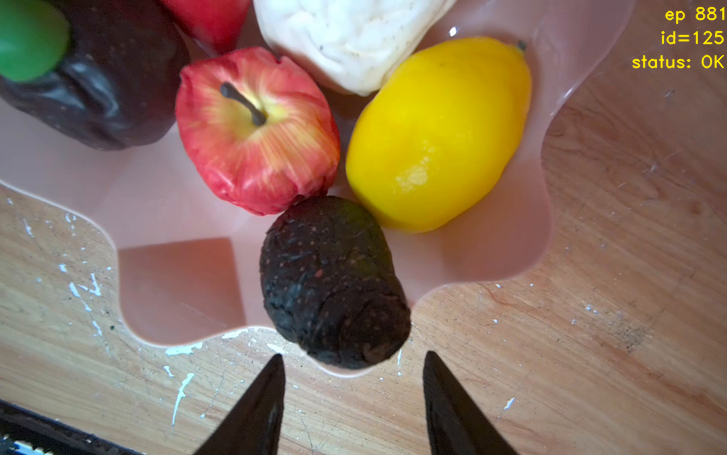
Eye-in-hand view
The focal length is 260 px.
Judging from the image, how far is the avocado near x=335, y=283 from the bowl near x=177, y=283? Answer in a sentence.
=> I get 94 mm.
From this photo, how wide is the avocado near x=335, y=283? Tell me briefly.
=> Around 50 mm across.
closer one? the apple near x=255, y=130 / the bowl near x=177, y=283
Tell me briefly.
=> the apple
